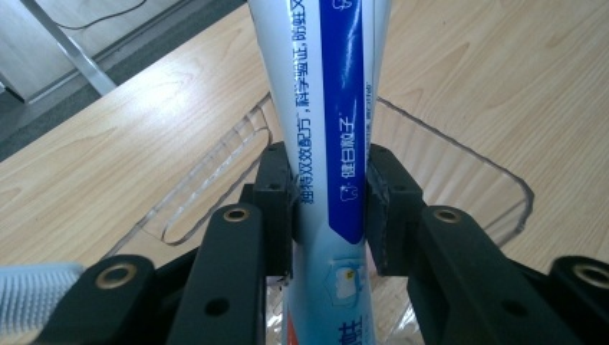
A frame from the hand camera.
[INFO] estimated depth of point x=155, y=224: 220 millimetres.
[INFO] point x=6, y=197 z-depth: 245 millimetres.
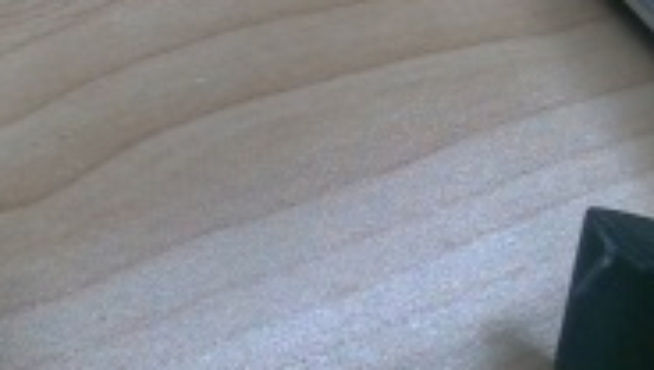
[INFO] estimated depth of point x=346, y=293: 111 millimetres.
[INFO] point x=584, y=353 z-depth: 97 millimetres.
